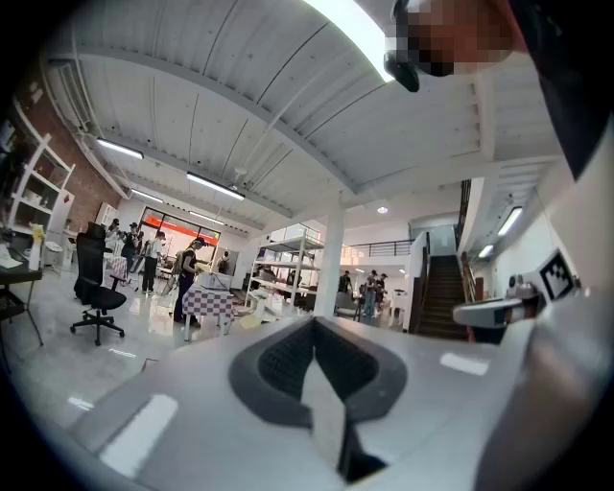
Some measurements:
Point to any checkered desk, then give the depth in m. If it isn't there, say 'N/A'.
(206, 302), 1.65 meters
